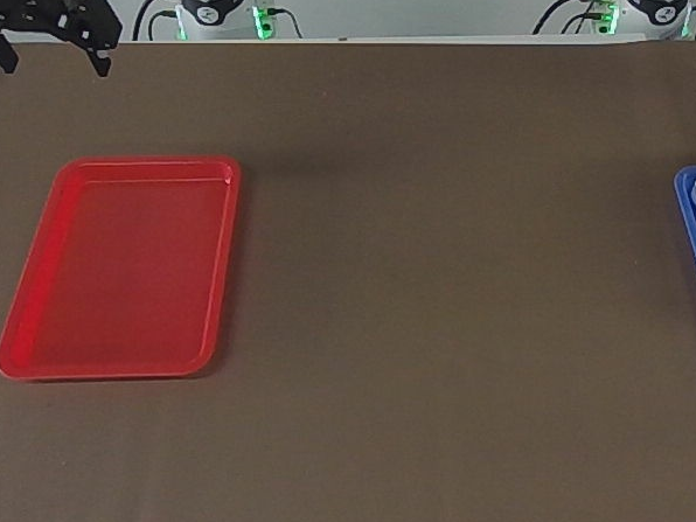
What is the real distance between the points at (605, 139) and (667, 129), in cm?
10.2
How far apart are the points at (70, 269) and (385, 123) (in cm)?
49.7
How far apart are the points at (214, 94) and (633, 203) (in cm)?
69.0
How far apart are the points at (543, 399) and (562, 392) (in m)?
0.03
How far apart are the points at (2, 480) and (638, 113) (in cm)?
99.9
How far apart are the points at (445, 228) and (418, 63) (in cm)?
33.3
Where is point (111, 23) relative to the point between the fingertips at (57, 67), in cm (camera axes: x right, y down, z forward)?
8.1, -3.1, -5.8
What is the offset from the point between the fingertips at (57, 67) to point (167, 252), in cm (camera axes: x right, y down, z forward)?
0.5, 21.4, 27.5
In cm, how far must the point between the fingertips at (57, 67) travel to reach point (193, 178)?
35.8
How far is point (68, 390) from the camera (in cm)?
87.8
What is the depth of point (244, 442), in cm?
84.9
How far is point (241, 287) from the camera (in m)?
0.97
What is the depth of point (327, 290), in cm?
96.8
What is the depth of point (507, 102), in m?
1.17
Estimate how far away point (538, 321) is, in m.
0.95
